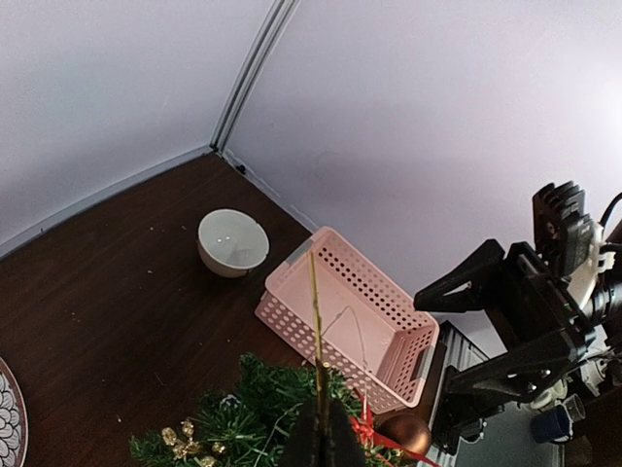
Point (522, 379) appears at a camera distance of 182 millimetres.
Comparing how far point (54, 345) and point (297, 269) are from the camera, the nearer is point (54, 345).
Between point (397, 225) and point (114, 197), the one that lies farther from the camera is point (397, 225).
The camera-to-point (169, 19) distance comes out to 369 millimetres.
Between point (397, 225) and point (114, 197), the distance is 558 millimetres.
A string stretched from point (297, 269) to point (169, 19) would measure 479 millimetres.
